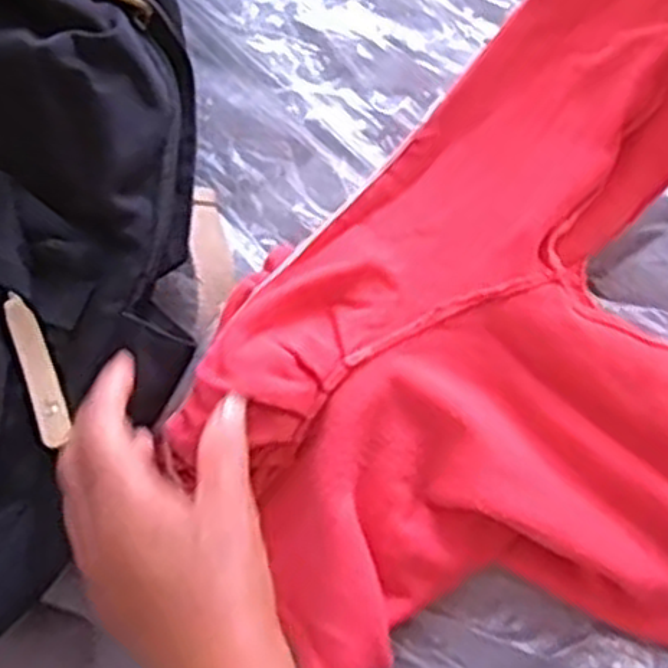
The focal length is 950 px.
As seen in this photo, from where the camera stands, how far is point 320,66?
55.4 cm

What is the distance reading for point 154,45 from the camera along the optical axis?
0.523 metres

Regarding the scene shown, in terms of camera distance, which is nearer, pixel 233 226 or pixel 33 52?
pixel 33 52

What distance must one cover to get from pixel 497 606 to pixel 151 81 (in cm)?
34.0

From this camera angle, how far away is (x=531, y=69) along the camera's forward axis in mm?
502

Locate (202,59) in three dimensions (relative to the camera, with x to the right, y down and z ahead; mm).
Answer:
(-80, -168, 575)

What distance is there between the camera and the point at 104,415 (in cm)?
41.2

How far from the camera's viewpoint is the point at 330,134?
0.560 m

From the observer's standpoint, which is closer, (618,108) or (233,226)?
(618,108)

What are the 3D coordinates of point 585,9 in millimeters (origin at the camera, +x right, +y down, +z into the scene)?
(138, -178, 491)

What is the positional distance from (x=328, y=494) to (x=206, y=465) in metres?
0.113

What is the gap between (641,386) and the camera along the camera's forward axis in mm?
500

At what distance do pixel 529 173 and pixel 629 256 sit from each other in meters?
0.086

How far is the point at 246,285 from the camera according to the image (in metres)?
0.501

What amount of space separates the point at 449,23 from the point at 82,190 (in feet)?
0.761

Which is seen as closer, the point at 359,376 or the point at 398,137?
the point at 359,376

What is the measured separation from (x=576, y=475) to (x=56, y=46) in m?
0.355

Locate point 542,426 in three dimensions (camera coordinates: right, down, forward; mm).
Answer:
(112, 48, 513)

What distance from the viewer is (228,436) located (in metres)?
0.424

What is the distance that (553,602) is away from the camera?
1.762ft

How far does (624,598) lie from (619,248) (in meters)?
0.188
